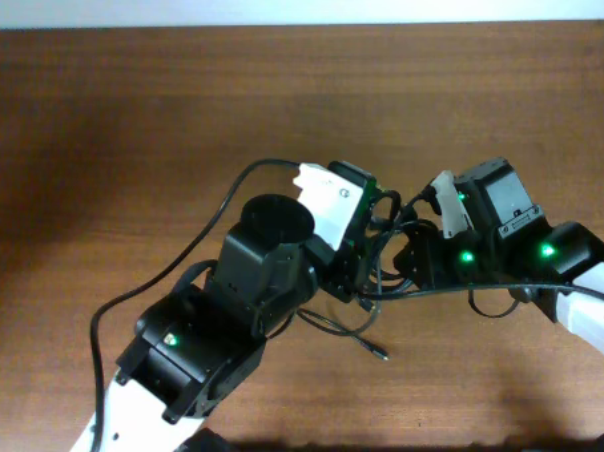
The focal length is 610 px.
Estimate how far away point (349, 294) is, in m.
0.577
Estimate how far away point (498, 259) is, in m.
0.623
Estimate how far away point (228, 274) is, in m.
0.454
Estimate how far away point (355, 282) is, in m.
0.565
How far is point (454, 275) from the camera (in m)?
0.685
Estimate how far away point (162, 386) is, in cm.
43.0
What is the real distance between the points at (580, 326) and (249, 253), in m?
0.291
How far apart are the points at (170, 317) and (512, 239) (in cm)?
32.0
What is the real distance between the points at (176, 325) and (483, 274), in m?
0.333
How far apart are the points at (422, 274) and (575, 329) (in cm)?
20.5
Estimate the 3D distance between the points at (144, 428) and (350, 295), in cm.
21.9
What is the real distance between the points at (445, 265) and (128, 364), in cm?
36.1
